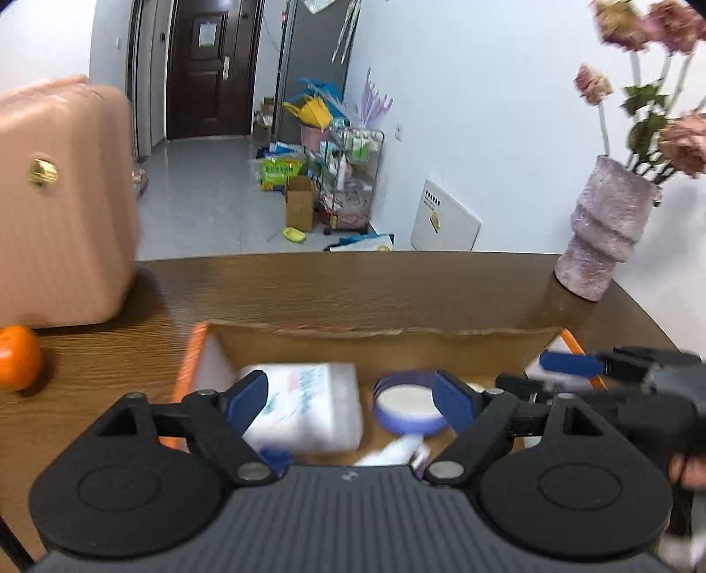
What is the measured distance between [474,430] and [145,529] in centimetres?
7.7

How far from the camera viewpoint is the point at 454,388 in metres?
0.117

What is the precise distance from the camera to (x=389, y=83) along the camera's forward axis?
1590 millimetres

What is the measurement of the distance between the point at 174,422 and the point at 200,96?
176.50 inches

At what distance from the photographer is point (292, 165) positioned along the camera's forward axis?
2.339 m

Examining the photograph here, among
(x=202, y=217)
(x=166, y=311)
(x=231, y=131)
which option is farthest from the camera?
(x=231, y=131)

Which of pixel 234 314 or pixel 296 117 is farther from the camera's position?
pixel 296 117

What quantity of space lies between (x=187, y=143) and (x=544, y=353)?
433.1 centimetres

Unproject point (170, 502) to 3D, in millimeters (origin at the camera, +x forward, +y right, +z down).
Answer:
(45, -33, 38)

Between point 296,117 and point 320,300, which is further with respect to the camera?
point 296,117

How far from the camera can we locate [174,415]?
8.2 cm

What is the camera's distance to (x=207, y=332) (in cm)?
21.2

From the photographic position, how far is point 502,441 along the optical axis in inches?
2.94

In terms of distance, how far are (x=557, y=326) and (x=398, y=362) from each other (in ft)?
0.915

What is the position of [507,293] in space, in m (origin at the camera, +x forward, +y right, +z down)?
(0.436, 0.224, -0.002)

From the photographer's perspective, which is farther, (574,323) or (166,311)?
(574,323)

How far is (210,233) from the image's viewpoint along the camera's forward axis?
1886mm

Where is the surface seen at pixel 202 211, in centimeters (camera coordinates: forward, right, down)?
(210.6, -104.6, -58.4)

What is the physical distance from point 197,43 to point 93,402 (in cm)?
443.3

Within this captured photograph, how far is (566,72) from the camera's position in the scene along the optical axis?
590 mm

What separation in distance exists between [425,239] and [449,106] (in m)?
0.587

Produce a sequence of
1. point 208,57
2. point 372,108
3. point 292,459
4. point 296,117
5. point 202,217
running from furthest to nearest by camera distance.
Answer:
point 208,57, point 296,117, point 202,217, point 372,108, point 292,459

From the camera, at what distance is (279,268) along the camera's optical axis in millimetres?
396
